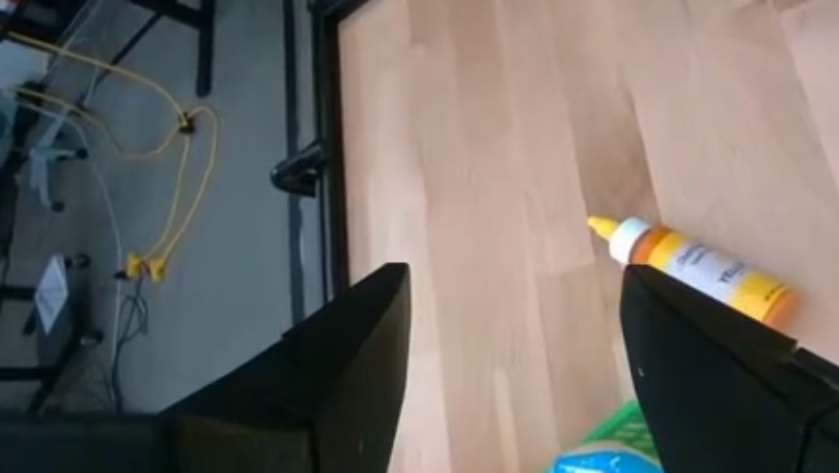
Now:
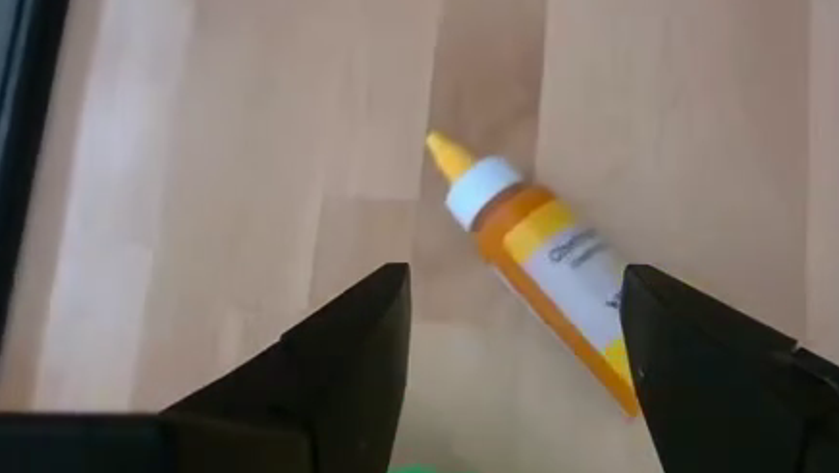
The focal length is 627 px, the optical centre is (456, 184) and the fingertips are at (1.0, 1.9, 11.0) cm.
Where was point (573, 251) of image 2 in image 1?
[691, 256]
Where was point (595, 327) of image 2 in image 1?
[717, 295]
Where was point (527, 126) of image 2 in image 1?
[648, 195]
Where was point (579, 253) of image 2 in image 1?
[695, 256]
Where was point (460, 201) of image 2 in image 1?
[617, 250]
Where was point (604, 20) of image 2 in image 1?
[674, 116]
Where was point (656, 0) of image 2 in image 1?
[702, 95]
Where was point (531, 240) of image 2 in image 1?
[664, 257]
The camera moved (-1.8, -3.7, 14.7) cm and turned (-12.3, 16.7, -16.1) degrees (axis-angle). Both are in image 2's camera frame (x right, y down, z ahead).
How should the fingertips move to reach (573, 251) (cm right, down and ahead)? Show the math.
Same point in image 1: (691, 256)
Lens distortion: small
Without the rotation = (691, 256) rotated by (12.3, -16.7, 16.1) degrees = (490, 155)
Parallax in y = 155 - 251 = -96 px
Pixels from centre = 155 - 184 = -29 px
Depth = (focal length * move down - pixels from centre * move ahead) / parallax = (627 * (-3.7) - (-29) * 14.7) / (-96) = (-2319.9 - (-426.3)) / (-96) = -1893.6 / (-96) = 19.7 cm
Right of the camera = (x - centre x) * depth / focal length = (573 - 456) * 19.7 / 627 = 3.7 cm
Down from the camera = (y - centre y) * depth / focal length = (251 - 184) * 19.7 / 627 = 2.1 cm
Offset = (right, down, depth) - fingertips = (3.7, 2.1, 19.7) - (1.0, 1.9, 11.0) = (2.7, 0.2, 8.7) cm
Would the fingertips close on that exact spot? no
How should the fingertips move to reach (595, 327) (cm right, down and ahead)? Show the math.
Same point in image 1: (717, 295)
Lens distortion: small
Without the rotation = (717, 295) rotated by (12.3, -16.7, 16.1) degrees = (500, 195)
Parallax in y = 195 - 327 = -132 px
Pixels from centre = 195 - 184 = 11 px
Depth = (focal length * move down - pixels from centre * move ahead) / parallax = (627 * (-3.7) - 11 * 14.7) / (-132) = (-2319.9 - 161.7) / (-132) = -2481.6 / (-132) = 18.8 cm
Right of the camera = (x - centre x) * depth / focal length = (595 - 456) * 18.8 / 627 = 4.2 cm
Down from the camera = (y - centre y) * depth / focal length = (327 - 184) * 18.8 / 627 = 4.3 cm
Offset = (right, down, depth) - fingertips = (4.2, 4.3, 18.8) - (1.0, 1.9, 11.0) = (3.2, 2.4, 7.8) cm
Would the fingertips close on that exact spot? no
